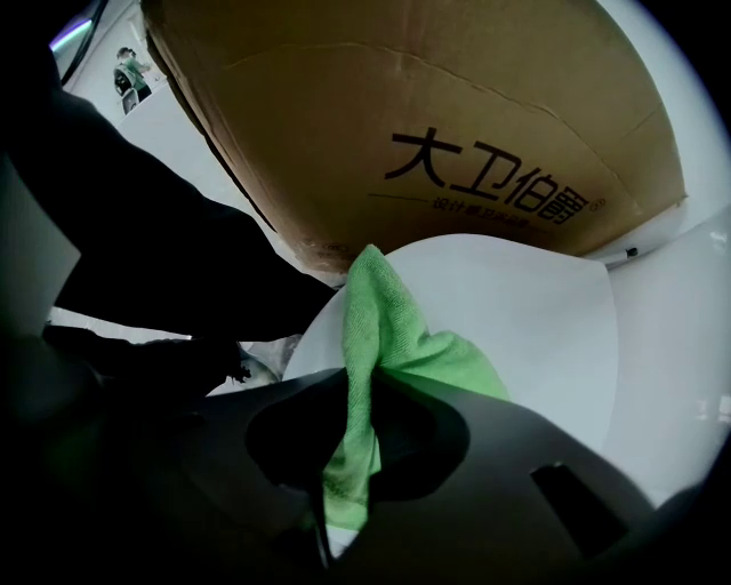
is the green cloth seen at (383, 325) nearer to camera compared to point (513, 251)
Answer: Yes.
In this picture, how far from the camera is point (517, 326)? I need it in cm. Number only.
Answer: 12.7
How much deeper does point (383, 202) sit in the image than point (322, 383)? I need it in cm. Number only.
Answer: 16.0
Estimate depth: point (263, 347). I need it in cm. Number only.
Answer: 46.9
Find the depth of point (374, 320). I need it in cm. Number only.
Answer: 11.0
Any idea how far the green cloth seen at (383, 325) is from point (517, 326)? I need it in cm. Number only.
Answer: 13.1
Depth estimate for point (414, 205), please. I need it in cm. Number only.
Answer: 23.7
